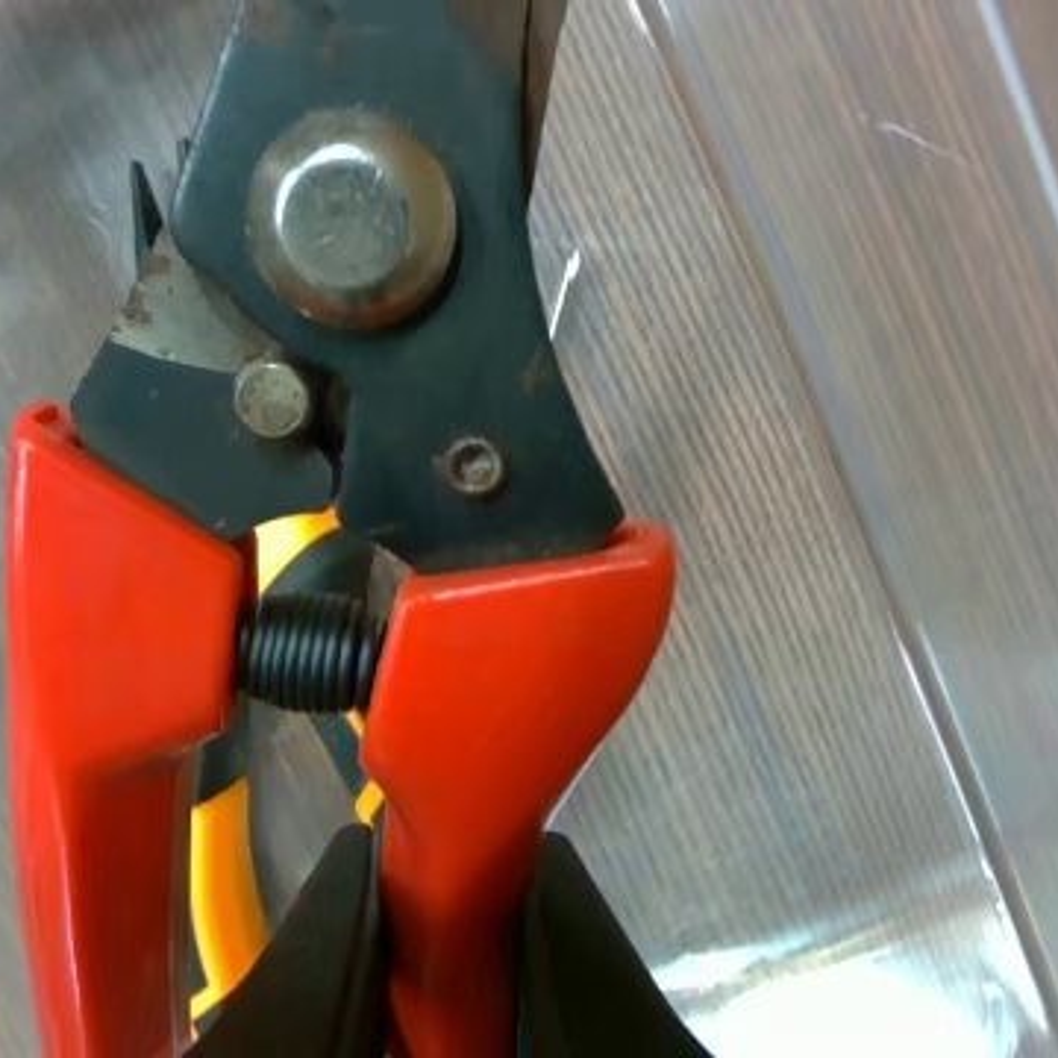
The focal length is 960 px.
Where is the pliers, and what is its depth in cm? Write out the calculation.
Location: (324, 371)
Opposite edges: (7, 551), (621, 519)
Span in pixels = √((621 - 7)² + (551 - 519)²) = 615 px
Physical span ≈ 4.5 cm
Distance = focal length · physical span / span in pixels = 960 · 4.5 / 615 = 7.0 cm
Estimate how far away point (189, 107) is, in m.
0.166
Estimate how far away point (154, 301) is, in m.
0.065
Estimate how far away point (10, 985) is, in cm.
20.4
